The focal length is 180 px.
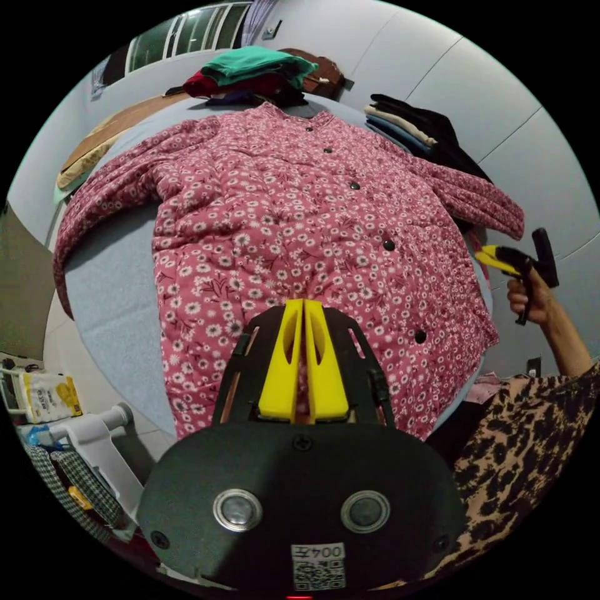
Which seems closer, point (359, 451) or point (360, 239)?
point (359, 451)

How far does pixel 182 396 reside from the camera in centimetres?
12.5

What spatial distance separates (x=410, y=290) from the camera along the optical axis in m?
0.235

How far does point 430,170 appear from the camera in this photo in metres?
0.371

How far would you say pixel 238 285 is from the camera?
0.544 feet

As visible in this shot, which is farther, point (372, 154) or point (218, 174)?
point (372, 154)

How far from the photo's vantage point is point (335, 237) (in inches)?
8.55

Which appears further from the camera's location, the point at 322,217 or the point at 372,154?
the point at 372,154

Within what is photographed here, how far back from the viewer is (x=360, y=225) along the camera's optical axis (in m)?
0.238

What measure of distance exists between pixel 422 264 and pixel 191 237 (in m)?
0.348

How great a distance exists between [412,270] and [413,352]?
0.130 m

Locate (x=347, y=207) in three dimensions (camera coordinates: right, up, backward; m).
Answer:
(0.071, 0.154, -0.243)

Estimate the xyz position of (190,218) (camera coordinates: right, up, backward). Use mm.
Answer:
(-122, 97, -157)

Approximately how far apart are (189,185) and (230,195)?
5.5cm

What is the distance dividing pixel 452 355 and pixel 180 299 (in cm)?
40.6

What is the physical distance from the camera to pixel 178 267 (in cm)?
14.8

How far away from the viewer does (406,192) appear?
31.9 cm

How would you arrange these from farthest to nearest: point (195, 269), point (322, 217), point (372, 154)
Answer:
point (372, 154) → point (322, 217) → point (195, 269)

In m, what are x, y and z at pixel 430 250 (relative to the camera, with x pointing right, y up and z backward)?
(0.255, 0.111, -0.284)

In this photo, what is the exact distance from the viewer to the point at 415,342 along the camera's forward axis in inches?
8.84

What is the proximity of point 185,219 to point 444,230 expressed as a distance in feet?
1.640

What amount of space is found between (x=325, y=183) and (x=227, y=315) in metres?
0.251

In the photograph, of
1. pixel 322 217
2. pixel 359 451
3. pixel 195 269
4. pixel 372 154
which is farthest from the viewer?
pixel 372 154
